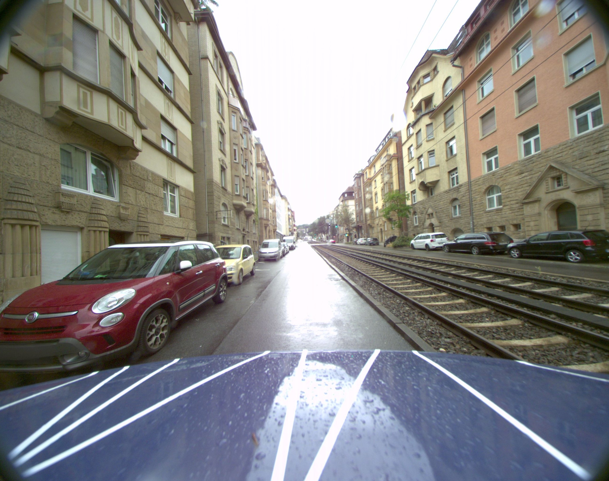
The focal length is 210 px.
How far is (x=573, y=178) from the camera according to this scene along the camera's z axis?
41.4ft

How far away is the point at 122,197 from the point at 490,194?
25997 mm

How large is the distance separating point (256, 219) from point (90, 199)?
23.2m

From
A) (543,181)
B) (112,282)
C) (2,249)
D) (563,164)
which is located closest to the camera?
(112,282)

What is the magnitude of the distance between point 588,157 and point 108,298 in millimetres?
21338

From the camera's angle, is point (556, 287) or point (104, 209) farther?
point (104, 209)

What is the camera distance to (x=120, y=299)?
283cm

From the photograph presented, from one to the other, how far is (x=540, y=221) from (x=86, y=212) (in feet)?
79.2

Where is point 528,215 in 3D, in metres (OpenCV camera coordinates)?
(15.87, -1.97, 15.22)

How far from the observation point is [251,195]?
993 inches

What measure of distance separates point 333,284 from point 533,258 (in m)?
12.1

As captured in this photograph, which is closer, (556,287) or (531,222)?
(556,287)

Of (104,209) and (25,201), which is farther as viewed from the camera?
(104,209)

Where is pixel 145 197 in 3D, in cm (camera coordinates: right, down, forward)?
(-696, -198, 928)

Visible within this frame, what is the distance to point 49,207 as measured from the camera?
226 inches

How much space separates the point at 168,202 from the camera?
441 inches

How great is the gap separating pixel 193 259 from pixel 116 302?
188 centimetres

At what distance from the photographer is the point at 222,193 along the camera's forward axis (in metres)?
18.2

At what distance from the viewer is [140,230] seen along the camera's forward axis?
346 inches

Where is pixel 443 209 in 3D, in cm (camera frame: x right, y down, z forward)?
(1597, -389, 2486)

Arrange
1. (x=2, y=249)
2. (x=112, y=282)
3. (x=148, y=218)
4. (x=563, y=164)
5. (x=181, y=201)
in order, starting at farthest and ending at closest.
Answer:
(x=563, y=164) → (x=181, y=201) → (x=148, y=218) → (x=2, y=249) → (x=112, y=282)

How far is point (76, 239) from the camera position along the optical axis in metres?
6.53

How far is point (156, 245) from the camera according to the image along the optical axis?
9816 mm
